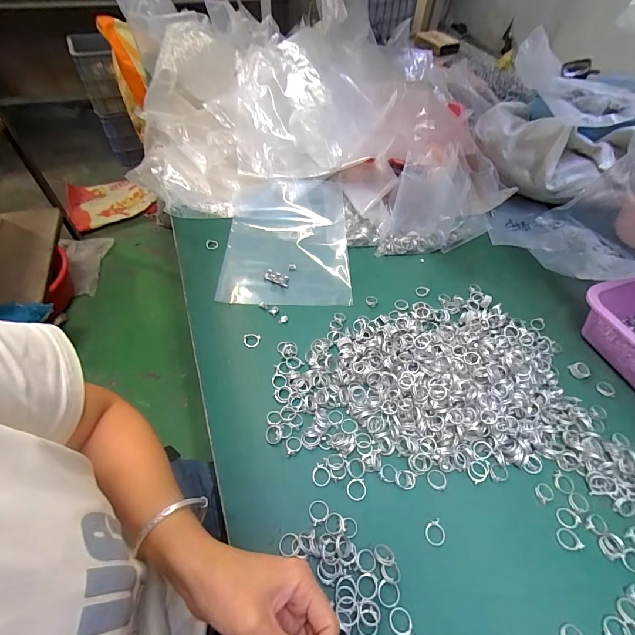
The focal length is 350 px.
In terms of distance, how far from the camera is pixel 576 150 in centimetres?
70.2

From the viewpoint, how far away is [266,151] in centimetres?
73.1

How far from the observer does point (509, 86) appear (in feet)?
3.566

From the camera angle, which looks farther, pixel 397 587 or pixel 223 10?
pixel 223 10

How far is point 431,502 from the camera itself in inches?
15.32

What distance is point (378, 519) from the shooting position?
377mm

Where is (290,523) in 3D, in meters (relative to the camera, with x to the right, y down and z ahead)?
(-0.028, 0.215, 0.365)

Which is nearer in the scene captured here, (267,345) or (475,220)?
(267,345)

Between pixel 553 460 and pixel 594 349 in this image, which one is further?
pixel 594 349

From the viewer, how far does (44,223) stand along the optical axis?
147.9cm

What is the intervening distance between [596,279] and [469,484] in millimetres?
364

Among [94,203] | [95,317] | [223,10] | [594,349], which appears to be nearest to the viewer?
[594,349]

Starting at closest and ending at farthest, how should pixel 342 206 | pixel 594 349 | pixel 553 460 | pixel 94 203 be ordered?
pixel 553 460 → pixel 594 349 → pixel 342 206 → pixel 94 203

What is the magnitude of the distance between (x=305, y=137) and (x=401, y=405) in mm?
601

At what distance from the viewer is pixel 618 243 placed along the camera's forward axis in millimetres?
653

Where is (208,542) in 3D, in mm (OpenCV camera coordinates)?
(-82, 169, 263)

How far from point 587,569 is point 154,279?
1.658m

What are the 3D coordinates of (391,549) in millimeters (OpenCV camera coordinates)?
(75, 237, 357)

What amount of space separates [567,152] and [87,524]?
3.094 ft

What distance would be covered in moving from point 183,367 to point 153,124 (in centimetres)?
79.5

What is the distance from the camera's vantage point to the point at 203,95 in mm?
823

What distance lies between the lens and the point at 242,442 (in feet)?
1.388

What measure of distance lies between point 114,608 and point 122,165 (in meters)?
2.699
